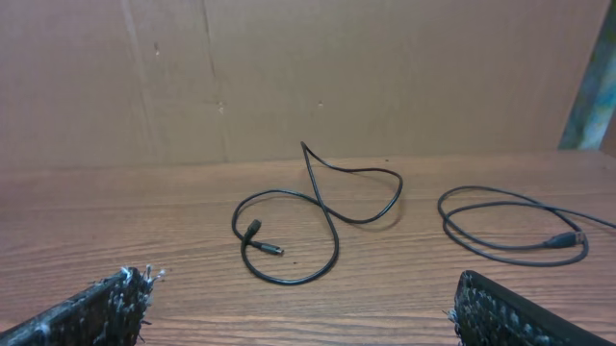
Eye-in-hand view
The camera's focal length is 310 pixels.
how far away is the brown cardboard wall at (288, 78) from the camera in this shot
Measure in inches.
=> 22.6in
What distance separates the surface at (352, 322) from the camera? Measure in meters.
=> 0.290m
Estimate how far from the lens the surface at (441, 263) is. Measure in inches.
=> 13.8in
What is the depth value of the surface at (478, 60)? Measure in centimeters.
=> 55.0cm
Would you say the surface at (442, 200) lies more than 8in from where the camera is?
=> yes
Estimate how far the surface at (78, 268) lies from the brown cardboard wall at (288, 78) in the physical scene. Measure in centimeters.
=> 42.8cm
